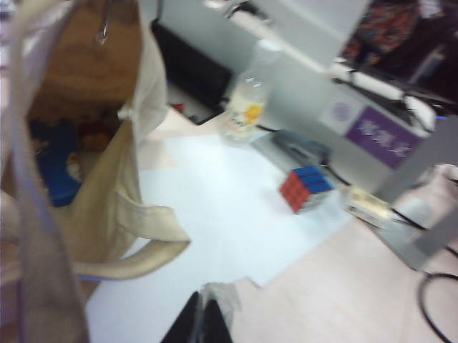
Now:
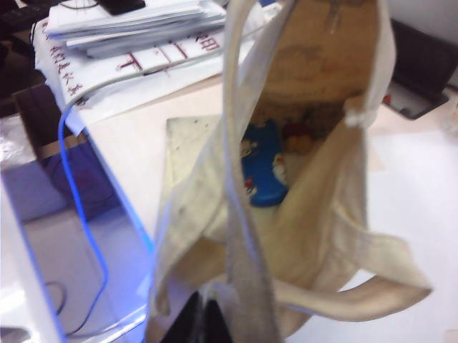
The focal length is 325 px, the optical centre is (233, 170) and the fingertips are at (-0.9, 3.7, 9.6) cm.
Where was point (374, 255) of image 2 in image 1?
[147, 223]
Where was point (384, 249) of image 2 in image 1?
[155, 216]
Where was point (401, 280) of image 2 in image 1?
[168, 238]
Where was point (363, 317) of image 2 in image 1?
[141, 274]
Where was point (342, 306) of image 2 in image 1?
[124, 269]
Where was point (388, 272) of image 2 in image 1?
[158, 234]
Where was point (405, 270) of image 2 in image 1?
[170, 230]
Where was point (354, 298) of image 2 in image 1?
[134, 261]
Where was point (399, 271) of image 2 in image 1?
[166, 232]
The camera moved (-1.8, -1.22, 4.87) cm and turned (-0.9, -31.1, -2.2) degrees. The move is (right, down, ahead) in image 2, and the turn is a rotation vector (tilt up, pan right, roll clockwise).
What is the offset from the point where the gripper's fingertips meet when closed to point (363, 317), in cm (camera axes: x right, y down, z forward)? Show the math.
In image 1: (141, 274)
Lens distortion: small
Without the rotation = (141, 274) rotated by (0.9, 31.1, 2.2) degrees = (318, 268)
Disparity in y = 268 − 317 = -49 px
Pixels from centre = 268 − 170 = 98 px
Depth = (focal length × move down − pixels from centre × move ahead) ÷ disparity = (325 × (-1.22) − 98 × 4.87) ÷ (-49) = (-396.5 − 477.26) ÷ (-49) = -873.76 ÷ (-49) = 17.8 cm
Right of the camera = (x − centre x) × depth ÷ focal length = (363 − 233) × 17.8 ÷ 325 = 7.1 cm
Down from the camera = (y − centre y) × depth ÷ focal length = (317 − 170) × 17.8 ÷ 325 = 8.1 cm
Offset = (right, down, depth) − fingertips = (7.1, 8.1, 17.8) − (-0.9, 3.7, 9.6) = (8.0, 4.4, 8.2) cm
Would closing now pinch that exact spot? no
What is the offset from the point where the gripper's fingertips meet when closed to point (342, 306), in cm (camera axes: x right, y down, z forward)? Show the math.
In image 1: (124, 269)
Lens distortion: small
Without the rotation = (124, 269) rotated by (0.9, 31.1, 2.2) degrees = (302, 260)
Disparity in y = 260 − 306 = -46 px
Pixels from centre = 260 − 170 = 90 px
Depth = (focal length × move down − pixels from centre × move ahead) ÷ disparity = (325 × (-1.22) − 90 × 4.87) ÷ (-46) = (-396.5 − 438.3) ÷ (-46) = -834.8 ÷ (-46) = 18.1 cm
Right of the camera = (x − centre x) × depth ÷ focal length = (342 − 233) × 18.1 ÷ 325 = 6.1 cm
Down from the camera = (y − centre y) × depth ÷ focal length = (306 − 170) × 18.1 ÷ 325 = 7.6 cm
Offset = (right, down, depth) − fingertips = (6.1, 7.6, 18.1) − (-0.9, 3.7, 9.6) = (7.0, 3.9, 8.5) cm
Would closing now pinch that exact spot? no
